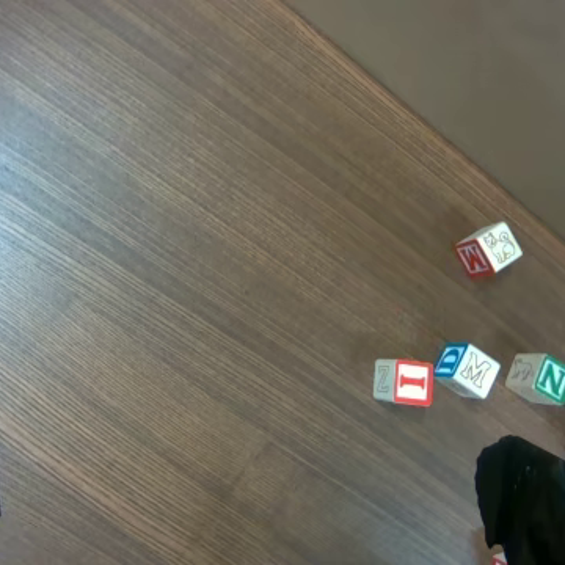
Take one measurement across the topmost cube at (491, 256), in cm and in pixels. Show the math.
Real span ≈ 3.4 cm
Edge pixels: (477, 231), (500, 270)
Span in the image = √((500 − 477)² + (270 − 231)²) = 45 px
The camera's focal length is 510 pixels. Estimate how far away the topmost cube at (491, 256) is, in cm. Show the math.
Depth = focal length × real span / span in the image = 510 × 3.4 / 45 = 38.5 cm
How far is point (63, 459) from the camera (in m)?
0.328
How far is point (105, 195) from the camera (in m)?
0.358
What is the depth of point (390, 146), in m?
0.413
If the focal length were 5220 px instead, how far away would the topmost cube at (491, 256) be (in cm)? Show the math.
Depth = focal length × real span / span in the image = 5220 × 3.4 / 45 = 394.4 cm
